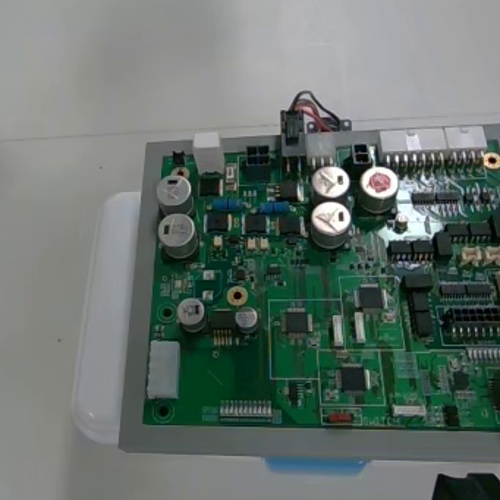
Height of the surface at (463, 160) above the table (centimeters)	15.0
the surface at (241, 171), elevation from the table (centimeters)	14.6
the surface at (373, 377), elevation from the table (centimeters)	14.4
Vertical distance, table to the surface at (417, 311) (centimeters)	14.8
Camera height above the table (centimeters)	39.5
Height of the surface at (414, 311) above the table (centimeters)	14.7
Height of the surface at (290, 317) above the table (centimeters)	14.5
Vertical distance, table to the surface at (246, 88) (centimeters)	0.0
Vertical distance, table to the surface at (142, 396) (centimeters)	14.3
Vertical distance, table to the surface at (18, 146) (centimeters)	0.0
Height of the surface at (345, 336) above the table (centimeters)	14.3
